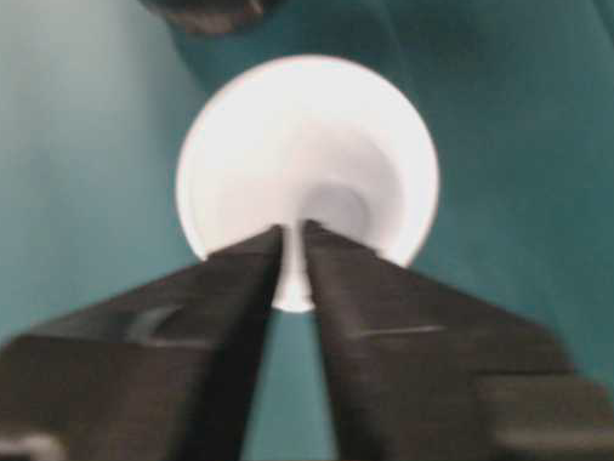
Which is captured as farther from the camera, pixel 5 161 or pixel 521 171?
pixel 5 161

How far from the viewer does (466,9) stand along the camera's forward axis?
1.036ft

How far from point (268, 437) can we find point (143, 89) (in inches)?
5.98

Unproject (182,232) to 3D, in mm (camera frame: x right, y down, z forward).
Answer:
(-50, 1, 320)

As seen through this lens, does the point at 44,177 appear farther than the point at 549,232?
Yes

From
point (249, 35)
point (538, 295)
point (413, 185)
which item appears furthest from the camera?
point (249, 35)

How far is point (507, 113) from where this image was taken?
307mm

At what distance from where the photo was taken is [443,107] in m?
0.312

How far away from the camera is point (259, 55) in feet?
1.072

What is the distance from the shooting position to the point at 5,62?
344 mm

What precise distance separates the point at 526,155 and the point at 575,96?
3.0 cm

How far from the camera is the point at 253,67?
326mm

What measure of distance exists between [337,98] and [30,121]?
0.486 ft

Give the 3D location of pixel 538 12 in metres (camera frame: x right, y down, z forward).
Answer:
(0.091, -0.086, 0.311)

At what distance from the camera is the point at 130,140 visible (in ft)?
1.079

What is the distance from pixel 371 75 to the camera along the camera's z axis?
0.802 feet

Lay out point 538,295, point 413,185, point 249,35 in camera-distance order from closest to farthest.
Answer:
point 413,185 < point 538,295 < point 249,35

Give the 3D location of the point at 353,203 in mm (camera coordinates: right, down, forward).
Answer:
(18, -11, 308)

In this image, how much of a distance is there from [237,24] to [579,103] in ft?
0.458

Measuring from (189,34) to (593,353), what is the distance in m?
0.205

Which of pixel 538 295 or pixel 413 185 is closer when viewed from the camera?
pixel 413 185

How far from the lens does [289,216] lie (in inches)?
12.13
